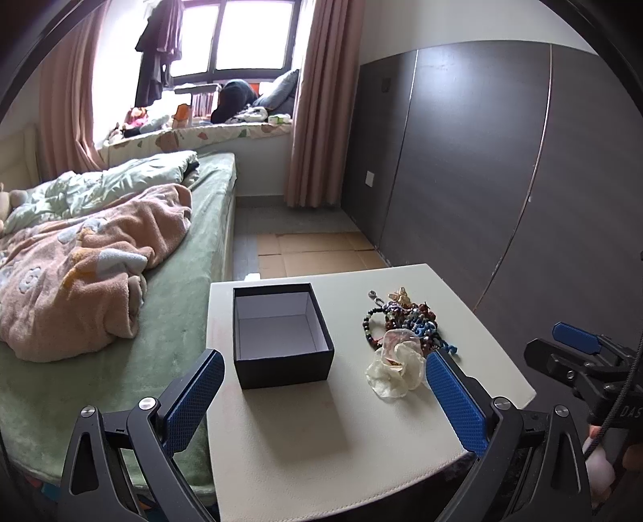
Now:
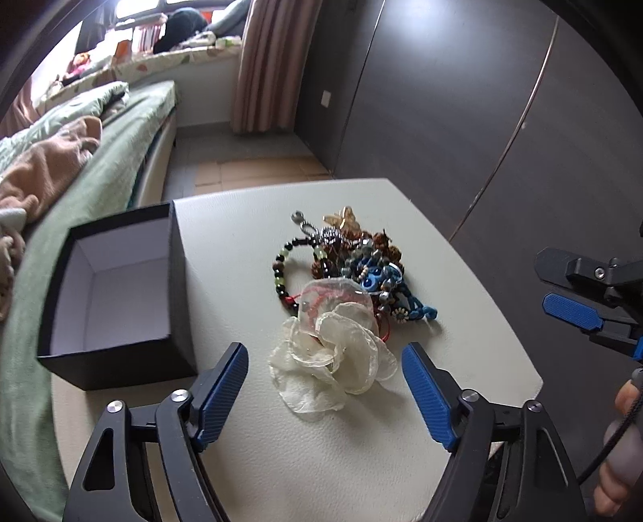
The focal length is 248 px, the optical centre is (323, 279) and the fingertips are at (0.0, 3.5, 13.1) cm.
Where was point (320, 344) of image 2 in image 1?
[392, 364]
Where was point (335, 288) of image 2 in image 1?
[400, 334]
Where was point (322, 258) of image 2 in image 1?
[392, 319]
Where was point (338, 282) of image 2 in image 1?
[402, 331]
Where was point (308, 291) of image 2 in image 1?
[386, 336]
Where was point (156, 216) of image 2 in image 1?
[300, 290]
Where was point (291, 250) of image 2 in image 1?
[372, 315]
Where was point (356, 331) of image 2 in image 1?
[412, 354]
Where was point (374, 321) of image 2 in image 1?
[421, 351]
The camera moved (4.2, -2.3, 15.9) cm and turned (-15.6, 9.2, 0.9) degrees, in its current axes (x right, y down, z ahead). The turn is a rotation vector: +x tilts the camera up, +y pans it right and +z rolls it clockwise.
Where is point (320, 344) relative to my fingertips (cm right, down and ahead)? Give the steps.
Same point in image 1: (392, 364)
Lens distortion: too large to triangulate
Estimated depth ≈ 17.6 cm
Right of the camera ≈ -0.2 cm
Down from the camera ≈ 4.8 cm
Offset = (right, down, depth) - fingertips = (-0.2, 4.8, 17.6) - (0.0, 3.5, 13.1) = (-0.2, 1.3, 4.5) cm
Between the fingers? no
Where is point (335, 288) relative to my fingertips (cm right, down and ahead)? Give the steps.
Same point in image 1: (400, 334)
Lens distortion: too large to triangulate
Estimated depth ≈ 17.2 cm
Right of the camera = (x - centre x) × depth / focal length = (335 - 323) × 17.2 / 248 = 0.8 cm
Down from the camera = (y - centre y) × depth / focal length = (288 - 279) × 17.2 / 248 = 0.6 cm
Offset = (right, down, depth) - fingertips = (0.8, 0.6, 17.2) - (0.0, 3.5, 13.1) = (0.8, -2.9, 4.1) cm
Between the fingers? no
